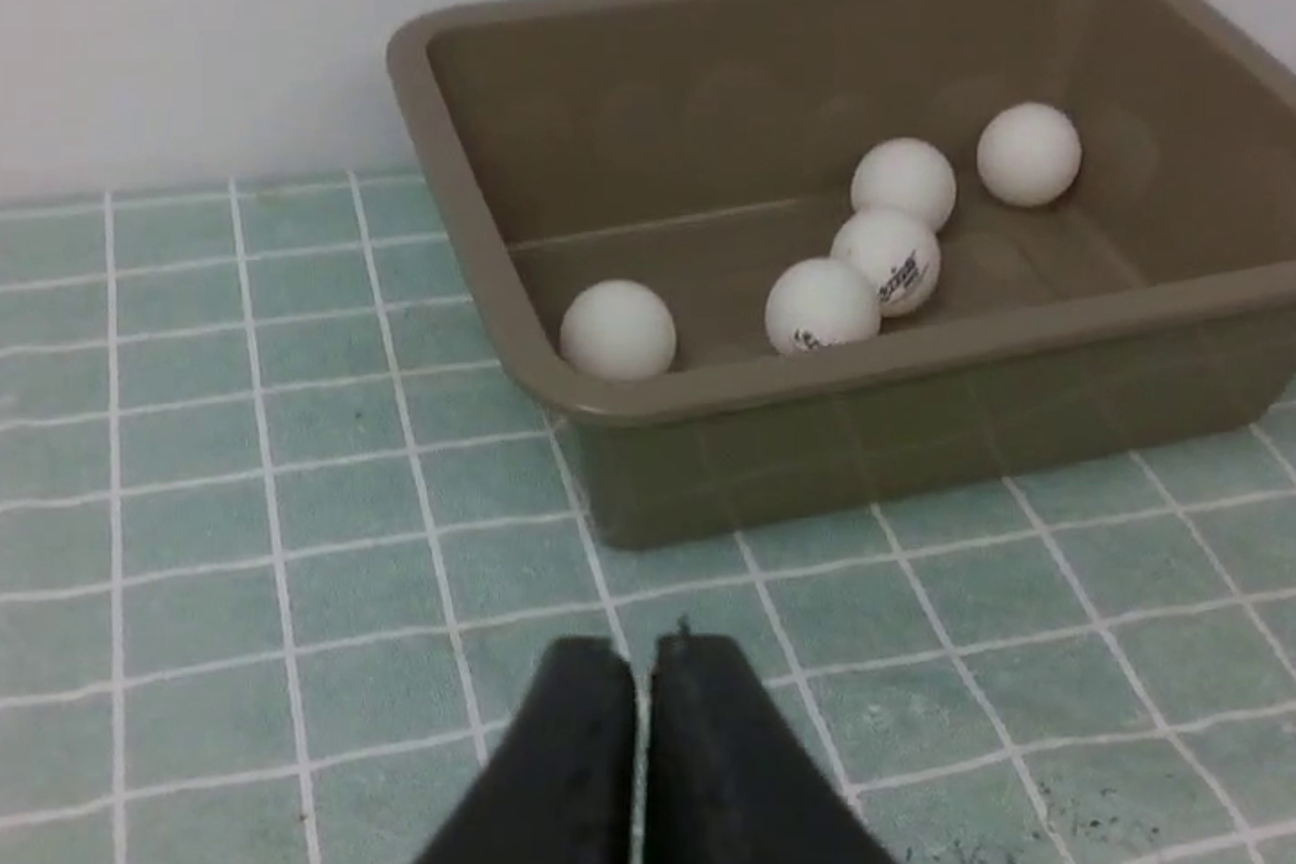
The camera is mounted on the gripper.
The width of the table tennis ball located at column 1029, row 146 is 1.5 inches.
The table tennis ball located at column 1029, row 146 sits 24.8 inches from the camera.
